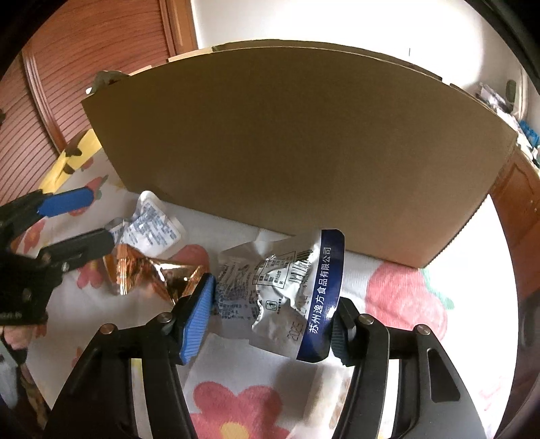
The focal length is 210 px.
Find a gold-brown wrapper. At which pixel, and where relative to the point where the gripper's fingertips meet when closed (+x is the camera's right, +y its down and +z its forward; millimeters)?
(152, 274), offset (-74, -4, -11)

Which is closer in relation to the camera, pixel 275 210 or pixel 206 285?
pixel 206 285

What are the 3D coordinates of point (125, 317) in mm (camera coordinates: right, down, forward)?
(-102, 69, 117)

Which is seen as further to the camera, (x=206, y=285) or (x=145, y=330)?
(x=206, y=285)

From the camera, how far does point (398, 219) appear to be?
100 mm

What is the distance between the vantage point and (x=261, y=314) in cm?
8.6

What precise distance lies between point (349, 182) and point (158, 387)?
114 mm

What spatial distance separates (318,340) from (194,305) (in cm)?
5.5

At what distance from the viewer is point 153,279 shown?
0.391 ft

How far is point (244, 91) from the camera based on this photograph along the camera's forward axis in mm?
76

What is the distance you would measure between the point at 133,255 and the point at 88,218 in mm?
140

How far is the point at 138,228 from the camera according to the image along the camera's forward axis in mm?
146

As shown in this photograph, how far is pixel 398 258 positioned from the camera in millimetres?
126

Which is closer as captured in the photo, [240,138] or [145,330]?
[145,330]

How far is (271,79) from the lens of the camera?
0.07m

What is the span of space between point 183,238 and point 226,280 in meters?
0.07

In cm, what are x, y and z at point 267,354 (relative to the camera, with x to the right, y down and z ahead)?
(0.2, 7.6, 10.4)

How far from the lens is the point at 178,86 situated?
8.1cm

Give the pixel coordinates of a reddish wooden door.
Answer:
(84, 68)
